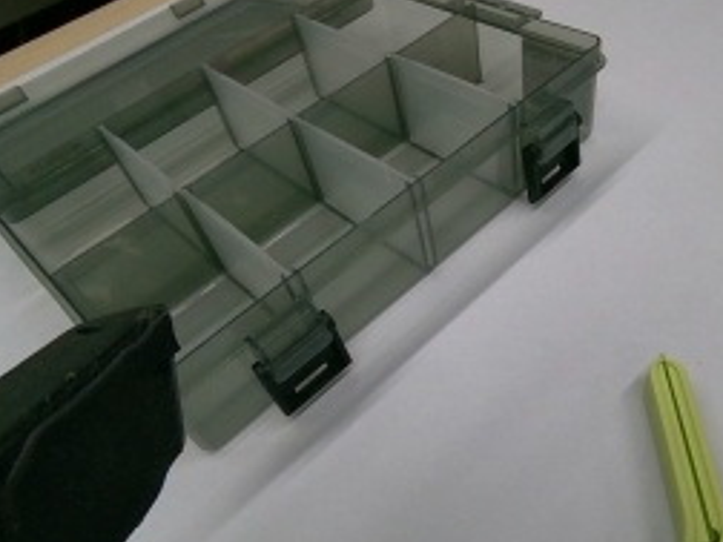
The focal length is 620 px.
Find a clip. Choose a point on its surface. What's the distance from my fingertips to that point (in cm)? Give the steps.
Where the fingertips would meet: pixel (498, 359), depth ≈ 11.2 cm
Clip: pixel (692, 477), depth ≈ 15.4 cm
Ahead = object depth - fingertip depth = 15.4 - 11.2 = 4.2 cm
Right of the fingertips ≈ 5.2 cm
Down from the fingertips ≈ 3.2 cm
Straight-line distance = sqrt(ahead^2 + right^2 + down^2) = sqrt(4.2^2 + 5.2^2 + 3.2^2) = 7.4 cm
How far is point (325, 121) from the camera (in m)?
0.232
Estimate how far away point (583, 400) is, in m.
0.181
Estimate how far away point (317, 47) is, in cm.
27.0
